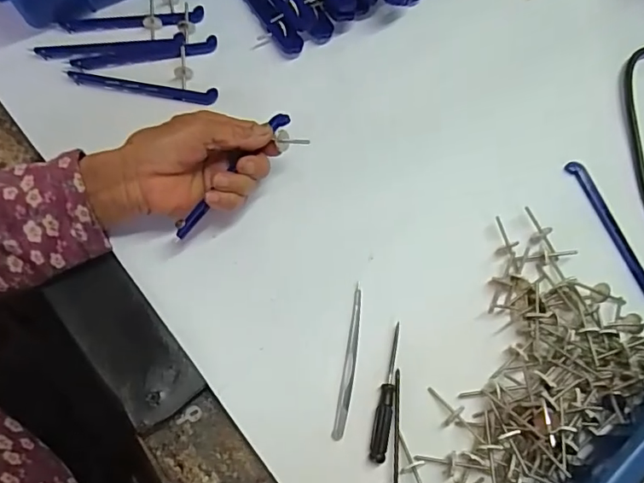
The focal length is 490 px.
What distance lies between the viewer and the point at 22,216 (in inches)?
12.02

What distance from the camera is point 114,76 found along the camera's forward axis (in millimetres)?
422

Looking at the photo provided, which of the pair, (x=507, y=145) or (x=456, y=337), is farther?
(x=507, y=145)

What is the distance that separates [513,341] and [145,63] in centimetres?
37.8

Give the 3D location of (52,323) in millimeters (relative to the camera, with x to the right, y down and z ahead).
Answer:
(-214, 66, 385)

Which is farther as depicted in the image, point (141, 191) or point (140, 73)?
point (140, 73)

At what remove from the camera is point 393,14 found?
1.530 feet

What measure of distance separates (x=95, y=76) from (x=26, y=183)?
0.144m

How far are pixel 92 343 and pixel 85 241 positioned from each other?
6.9 centimetres

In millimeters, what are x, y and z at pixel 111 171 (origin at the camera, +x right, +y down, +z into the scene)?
(-137, -45, 318)

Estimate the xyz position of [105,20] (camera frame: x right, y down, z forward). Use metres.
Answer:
(-0.195, -0.197, 0.441)

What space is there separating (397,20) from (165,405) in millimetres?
386

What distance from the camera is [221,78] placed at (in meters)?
0.431

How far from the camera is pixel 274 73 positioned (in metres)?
0.436

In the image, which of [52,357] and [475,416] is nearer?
[475,416]

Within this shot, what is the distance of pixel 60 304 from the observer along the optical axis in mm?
336

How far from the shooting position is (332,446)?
0.323 meters

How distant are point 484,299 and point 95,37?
1.299 ft

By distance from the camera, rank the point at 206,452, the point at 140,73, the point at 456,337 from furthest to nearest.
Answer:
the point at 140,73, the point at 456,337, the point at 206,452

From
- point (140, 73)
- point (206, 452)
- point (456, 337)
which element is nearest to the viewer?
point (206, 452)

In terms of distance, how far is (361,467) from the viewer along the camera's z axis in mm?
319

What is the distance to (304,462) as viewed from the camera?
1.041 feet

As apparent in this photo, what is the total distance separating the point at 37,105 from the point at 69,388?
0.253 metres
